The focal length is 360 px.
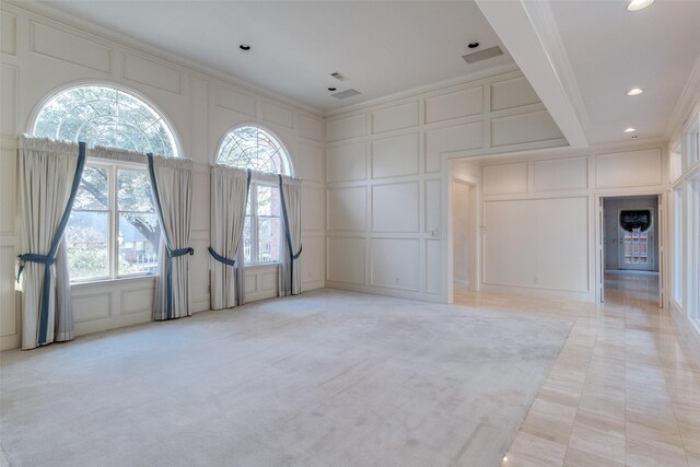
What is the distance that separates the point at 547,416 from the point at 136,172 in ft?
17.8

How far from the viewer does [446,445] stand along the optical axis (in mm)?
2203

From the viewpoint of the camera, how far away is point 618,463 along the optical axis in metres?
2.05

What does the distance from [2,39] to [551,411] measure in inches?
247

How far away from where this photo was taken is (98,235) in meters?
4.62

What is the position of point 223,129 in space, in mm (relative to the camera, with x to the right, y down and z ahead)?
(-2090, -1719, 5953)

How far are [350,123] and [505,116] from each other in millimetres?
3057

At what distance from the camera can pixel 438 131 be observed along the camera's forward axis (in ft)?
20.8

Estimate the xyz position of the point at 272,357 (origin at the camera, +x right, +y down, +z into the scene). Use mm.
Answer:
(-788, 1263, 3678)

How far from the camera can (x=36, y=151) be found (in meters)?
3.96

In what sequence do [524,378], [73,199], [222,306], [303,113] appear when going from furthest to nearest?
[303,113]
[222,306]
[73,199]
[524,378]

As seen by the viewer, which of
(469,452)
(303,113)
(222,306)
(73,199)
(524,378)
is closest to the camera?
(469,452)

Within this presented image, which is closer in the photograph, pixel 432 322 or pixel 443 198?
pixel 432 322

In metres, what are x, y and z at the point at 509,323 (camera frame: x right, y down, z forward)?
(2.19, 1.23, 4.95)

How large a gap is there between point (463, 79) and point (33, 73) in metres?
5.81

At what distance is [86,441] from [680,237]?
6.89 m

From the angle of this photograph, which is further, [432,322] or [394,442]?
[432,322]

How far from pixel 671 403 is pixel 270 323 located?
4.19 meters

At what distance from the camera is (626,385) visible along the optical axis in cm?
304

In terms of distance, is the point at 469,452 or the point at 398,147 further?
the point at 398,147

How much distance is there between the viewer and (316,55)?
5.13m

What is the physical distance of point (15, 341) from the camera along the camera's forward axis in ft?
12.9

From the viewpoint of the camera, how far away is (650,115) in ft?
15.3
